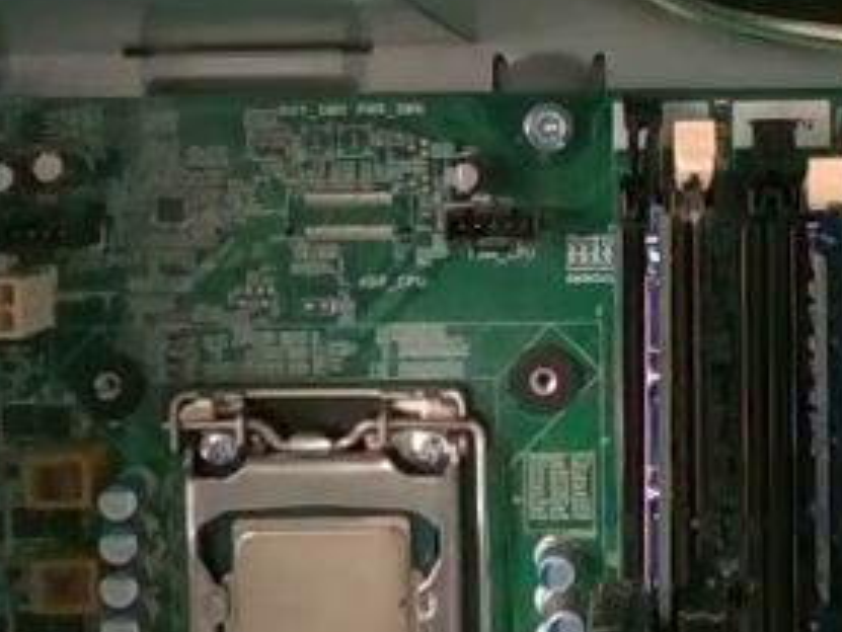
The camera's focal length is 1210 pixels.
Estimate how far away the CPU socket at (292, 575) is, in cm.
20.3
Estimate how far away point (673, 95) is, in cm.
20.4
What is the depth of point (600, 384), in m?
0.206
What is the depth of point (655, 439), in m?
0.198
